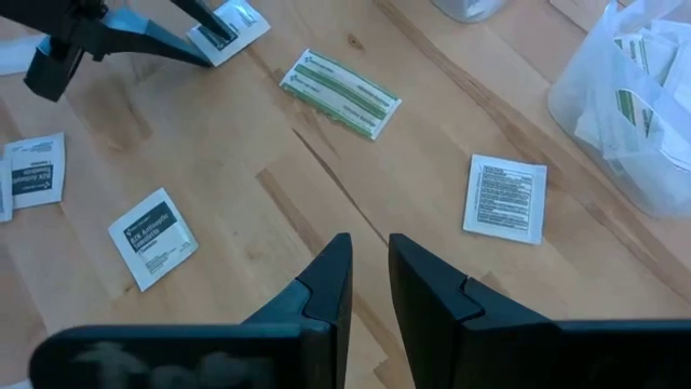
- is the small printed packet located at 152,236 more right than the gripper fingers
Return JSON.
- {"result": false}
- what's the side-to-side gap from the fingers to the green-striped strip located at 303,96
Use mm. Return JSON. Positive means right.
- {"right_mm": -41}
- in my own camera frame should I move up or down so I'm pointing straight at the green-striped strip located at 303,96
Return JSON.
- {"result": "up"}
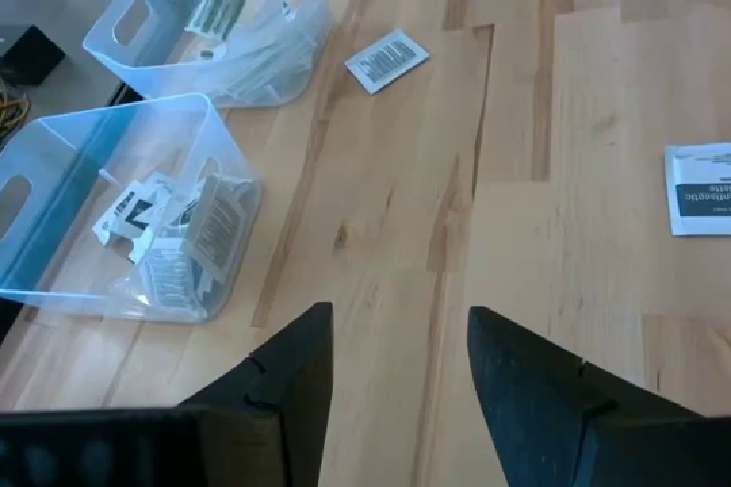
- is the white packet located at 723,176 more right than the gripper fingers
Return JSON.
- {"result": true}
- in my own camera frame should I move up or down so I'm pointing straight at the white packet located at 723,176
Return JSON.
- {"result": "up"}
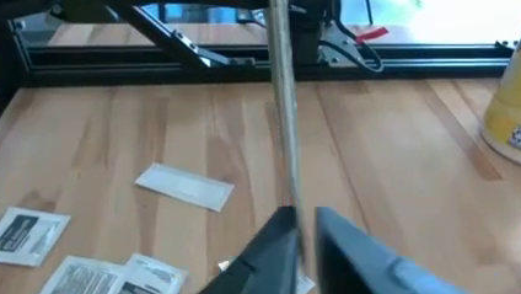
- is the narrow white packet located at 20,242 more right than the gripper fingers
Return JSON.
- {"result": false}
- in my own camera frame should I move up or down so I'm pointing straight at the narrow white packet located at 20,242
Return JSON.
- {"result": "down"}
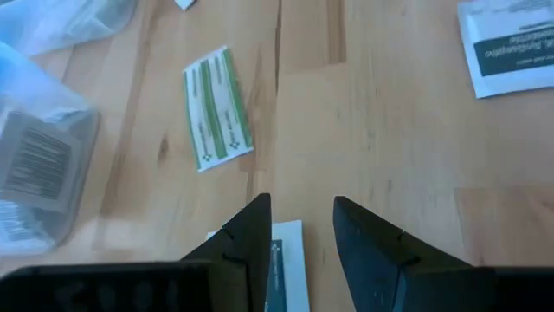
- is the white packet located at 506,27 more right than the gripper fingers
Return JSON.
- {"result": true}
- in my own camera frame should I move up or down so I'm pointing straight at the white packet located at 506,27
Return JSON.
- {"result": "up"}
